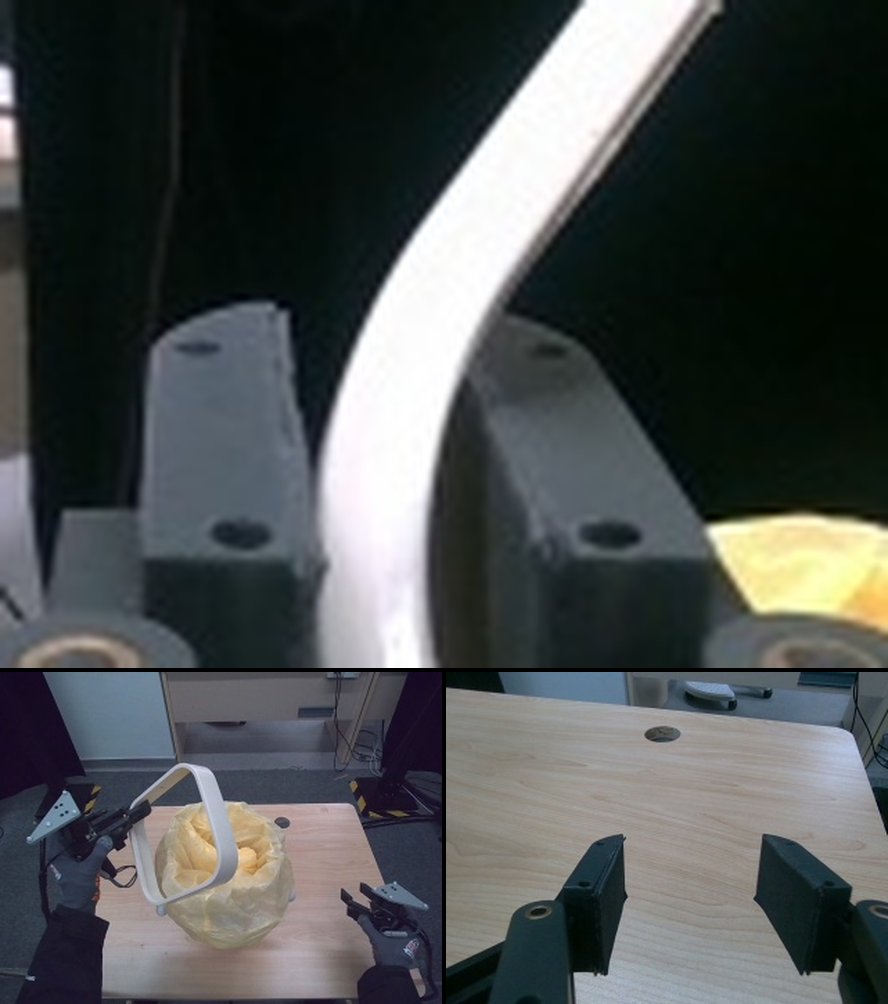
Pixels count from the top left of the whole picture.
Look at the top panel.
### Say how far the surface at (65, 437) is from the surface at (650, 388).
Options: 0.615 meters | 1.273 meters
0.615 meters

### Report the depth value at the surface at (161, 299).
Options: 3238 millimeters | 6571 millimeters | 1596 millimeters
1596 millimeters

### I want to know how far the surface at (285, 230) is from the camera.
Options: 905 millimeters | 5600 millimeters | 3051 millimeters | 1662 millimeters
1662 millimeters

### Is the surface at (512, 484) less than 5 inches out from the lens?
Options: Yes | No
Yes

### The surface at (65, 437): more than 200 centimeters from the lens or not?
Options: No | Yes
No

